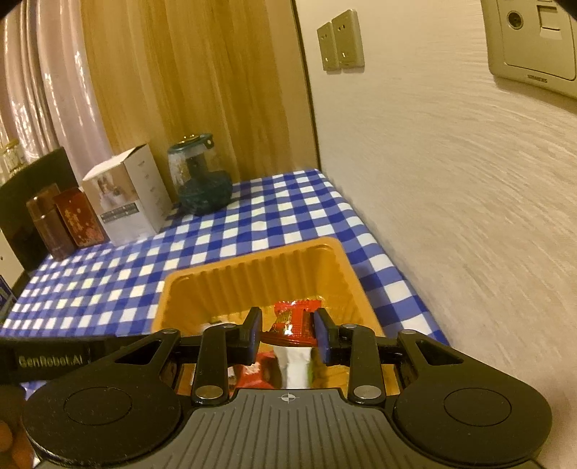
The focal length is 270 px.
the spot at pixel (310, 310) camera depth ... 14.4cm.
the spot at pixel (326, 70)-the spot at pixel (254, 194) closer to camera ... The spot at pixel (326, 70).
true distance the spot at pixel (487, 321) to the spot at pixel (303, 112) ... 58.7cm.
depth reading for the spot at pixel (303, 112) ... 59.3cm.
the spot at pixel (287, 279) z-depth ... 32.3cm.
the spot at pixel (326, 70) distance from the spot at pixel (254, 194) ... 32.0cm.
